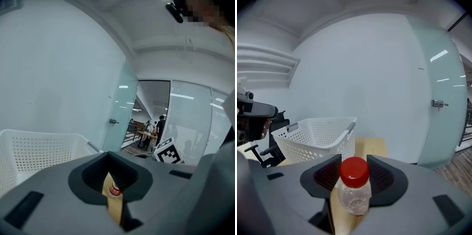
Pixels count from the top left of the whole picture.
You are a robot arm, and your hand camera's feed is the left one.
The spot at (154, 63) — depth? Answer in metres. 1.671 m.
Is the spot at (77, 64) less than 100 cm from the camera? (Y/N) Y.
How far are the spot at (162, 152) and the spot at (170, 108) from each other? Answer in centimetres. 170.9 cm.
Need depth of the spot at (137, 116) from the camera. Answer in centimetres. 448.9 cm.
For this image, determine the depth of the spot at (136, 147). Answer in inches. 114.5 in.
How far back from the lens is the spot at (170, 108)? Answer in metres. 1.427 m.
